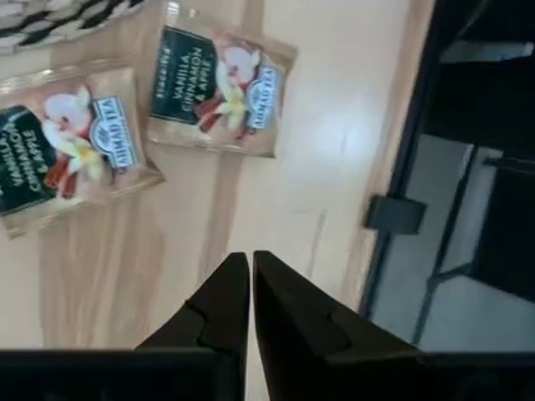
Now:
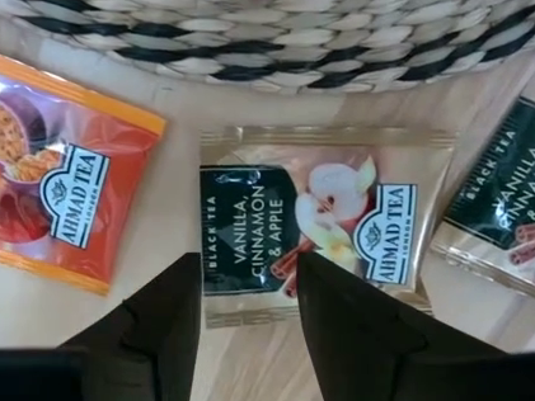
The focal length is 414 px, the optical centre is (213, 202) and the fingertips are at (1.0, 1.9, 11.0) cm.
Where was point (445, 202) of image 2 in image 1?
[145, 103]
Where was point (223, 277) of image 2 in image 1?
[10, 199]
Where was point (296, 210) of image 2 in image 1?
[45, 133]
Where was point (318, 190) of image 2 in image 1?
[54, 116]
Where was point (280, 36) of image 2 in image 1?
out of view
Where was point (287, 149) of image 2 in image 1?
[21, 92]
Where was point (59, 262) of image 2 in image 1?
out of view
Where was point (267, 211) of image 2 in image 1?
[24, 140]
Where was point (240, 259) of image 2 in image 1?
[18, 182]
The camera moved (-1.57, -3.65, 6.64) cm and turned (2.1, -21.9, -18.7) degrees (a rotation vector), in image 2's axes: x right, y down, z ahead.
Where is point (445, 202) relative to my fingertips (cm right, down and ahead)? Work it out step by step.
In image 1: (145, 103)
Lens distortion: small
With the camera's turn undone = (145, 103) rotated by (-2.1, 21.9, 18.7) degrees = (336, 126)
Parallax in x = 336 - 445 = -109 px
Pixels from centre = 336 - 213 = 123 px
Depth = (focal length * move right - pixels from centre * move ahead) / parallax = (414 * (-1.57) - 123 * 6.64) / (-109) = (-649.98 - 816.72) / (-109) = -1466.7 / (-109) = 13.5 cm
Right of the camera = (x - centre x) * depth / focal length = (445 - 213) * 13.5 / 414 = 7.6 cm
Down from the camera = (y - centre y) * depth / focal length = (202 - 202) * 13.5 / 414 = 0.0 cm
Offset = (right, down, depth) - fingertips = (7.6, 0.0, 13.5) - (1.0, 1.9, 11.0) = (6.6, -1.9, 2.5) cm
If I closed now, would that point be between the fingertips? no
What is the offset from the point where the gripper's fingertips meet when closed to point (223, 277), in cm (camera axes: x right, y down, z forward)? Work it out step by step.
In image 1: (10, 199)
Lens distortion: small
With the camera's turn undone = (10, 199) rotated by (-2.1, 21.9, 18.7) degrees = (188, 179)
Parallax in y = 179 - 277 = -98 px
Pixels from centre = 179 - 202 = -23 px
Depth = (focal length * move down - pixels from centre * move ahead) / parallax = (414 * (-3.65) - (-23) * 6.64) / (-98) = (-1511.1 - (-152.72)) / (-98) = -1358.38 / (-98) = 13.9 cm
Right of the camera = (x - centre x) * depth / focal length = (223 - 213) * 13.9 / 414 = 0.3 cm
Down from the camera = (y - centre y) * depth / focal length = (277 - 202) * 13.9 / 414 = 2.5 cm
Offset = (right, down, depth) - fingertips = (0.3, 2.5, 13.9) - (1.0, 1.9, 11.0) = (-0.7, 0.6, 2.9) cm
If I closed now, would that point be between the fingertips? no
